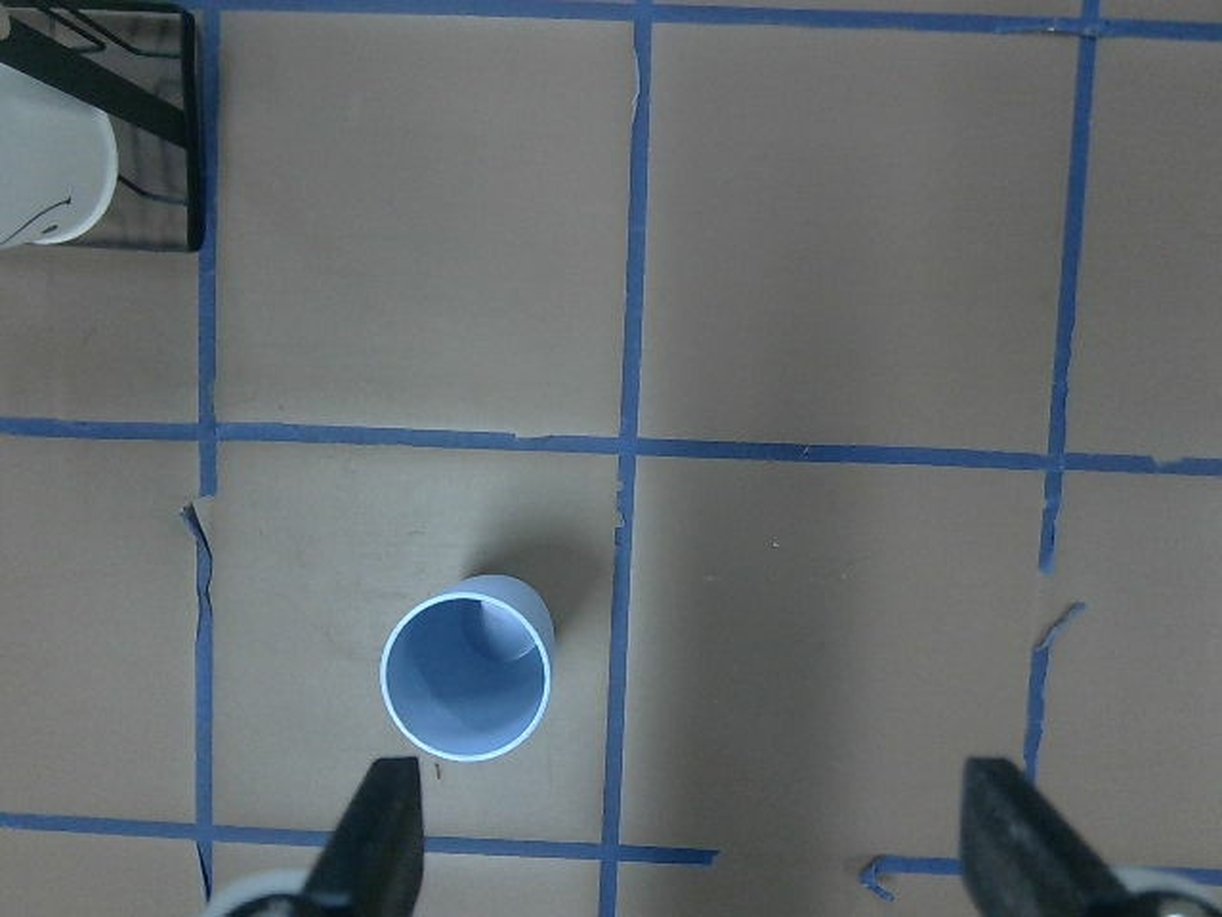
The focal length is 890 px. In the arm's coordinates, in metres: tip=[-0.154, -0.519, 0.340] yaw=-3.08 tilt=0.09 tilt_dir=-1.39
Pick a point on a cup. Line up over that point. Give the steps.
Cup: pixel (468, 654)
Going straight down, the gripper lands at: (650, 548)
Error right in the image ≈ -0.105 m
Error up in the image ≈ -0.059 m
Image right, in the arm's axes = (cos(yaw), sin(yaw)) = (cos(-3.08), sin(-3.08)) = (-0.998, -0.062)
Image up, in the arm's axes = (-sin(yaw), cos(yaw)) = (0.062, -0.998)
Move = error right × image right + error up × image up = -0.105 × (-0.998, -0.062) + (-0.059) × (0.062, -0.998) = (0.101, 0.065) m
Target = tip + move = (-0.154, -0.519) + (0.101, 0.065) = (-0.053, -0.454) m
Length of the move = √(0.101² + 0.065²) = 0.120 m
Already lined up (within 0.02 m)? 0.120 ≥ 0.02, so no
